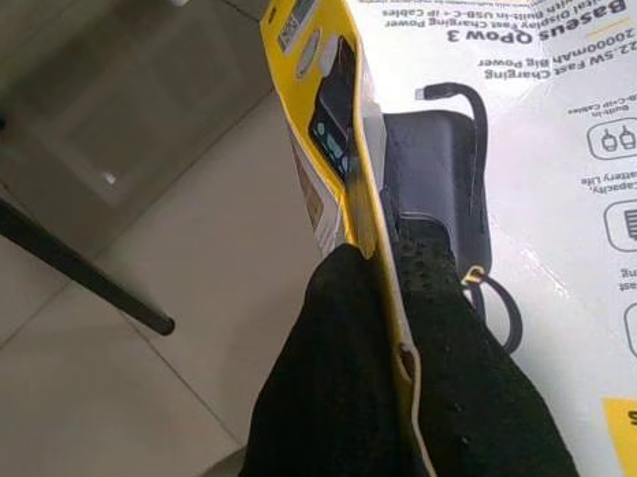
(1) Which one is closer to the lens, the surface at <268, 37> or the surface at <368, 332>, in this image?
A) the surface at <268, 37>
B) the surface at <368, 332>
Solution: B
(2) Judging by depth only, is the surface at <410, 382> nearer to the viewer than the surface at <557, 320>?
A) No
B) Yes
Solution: B
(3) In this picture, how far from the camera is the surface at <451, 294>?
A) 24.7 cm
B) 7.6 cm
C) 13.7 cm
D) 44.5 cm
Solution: B
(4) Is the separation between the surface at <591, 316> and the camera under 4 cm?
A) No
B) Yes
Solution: A
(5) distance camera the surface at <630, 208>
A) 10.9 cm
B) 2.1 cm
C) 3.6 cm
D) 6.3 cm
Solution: A
